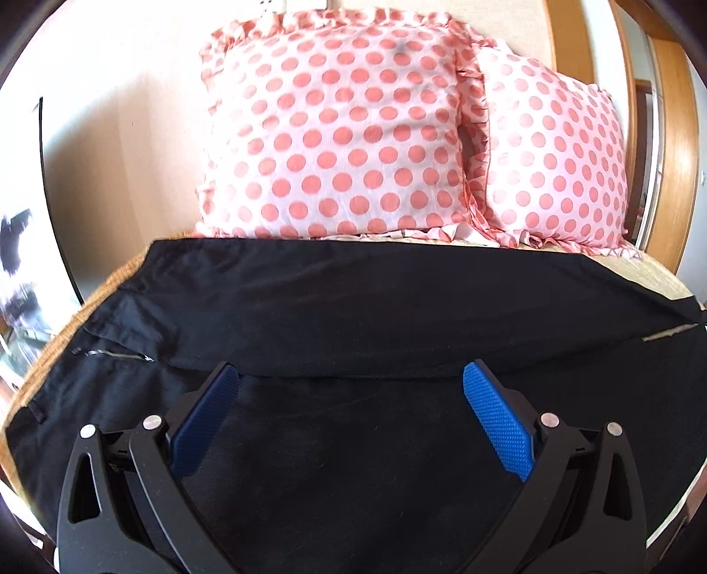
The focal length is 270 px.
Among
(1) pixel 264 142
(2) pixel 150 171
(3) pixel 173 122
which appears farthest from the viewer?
(2) pixel 150 171

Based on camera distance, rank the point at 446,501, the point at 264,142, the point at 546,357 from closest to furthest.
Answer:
the point at 446,501, the point at 546,357, the point at 264,142

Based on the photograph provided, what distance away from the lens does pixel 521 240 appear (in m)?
0.38

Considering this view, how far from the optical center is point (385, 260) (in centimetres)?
28.3

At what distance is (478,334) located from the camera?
195 millimetres

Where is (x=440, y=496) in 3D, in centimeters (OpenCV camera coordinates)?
(4.7, 10.9, 10.6)

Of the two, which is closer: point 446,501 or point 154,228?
point 446,501

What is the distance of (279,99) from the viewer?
0.33 metres

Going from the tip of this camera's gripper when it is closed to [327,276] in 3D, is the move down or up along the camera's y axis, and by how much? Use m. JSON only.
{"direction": "up", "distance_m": 0.047}

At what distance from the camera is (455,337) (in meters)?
0.20

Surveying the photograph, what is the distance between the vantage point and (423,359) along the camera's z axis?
7.14 inches

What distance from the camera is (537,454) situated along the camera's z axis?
2.09 inches

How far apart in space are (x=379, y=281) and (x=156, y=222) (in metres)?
0.59

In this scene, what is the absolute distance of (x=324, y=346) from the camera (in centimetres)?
19.2

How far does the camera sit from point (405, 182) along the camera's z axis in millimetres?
371

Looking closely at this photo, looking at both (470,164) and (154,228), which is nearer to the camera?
(470,164)

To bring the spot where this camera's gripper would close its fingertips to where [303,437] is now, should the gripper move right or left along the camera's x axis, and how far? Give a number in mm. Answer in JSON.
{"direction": "left", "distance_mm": 28}

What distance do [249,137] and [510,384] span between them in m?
0.45

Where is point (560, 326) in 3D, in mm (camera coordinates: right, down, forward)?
(185, 33, 187)

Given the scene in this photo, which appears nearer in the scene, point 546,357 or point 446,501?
point 446,501

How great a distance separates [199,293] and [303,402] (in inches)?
6.94

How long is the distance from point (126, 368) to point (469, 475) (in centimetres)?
27.5

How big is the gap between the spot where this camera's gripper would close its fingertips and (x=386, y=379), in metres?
0.06

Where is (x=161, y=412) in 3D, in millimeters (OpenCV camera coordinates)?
(-134, 87, 142)

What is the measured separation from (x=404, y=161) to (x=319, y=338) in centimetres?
29.6

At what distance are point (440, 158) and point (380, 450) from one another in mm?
395

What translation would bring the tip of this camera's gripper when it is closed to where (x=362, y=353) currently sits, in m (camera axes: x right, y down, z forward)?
(0.007, 0.011, 0.057)
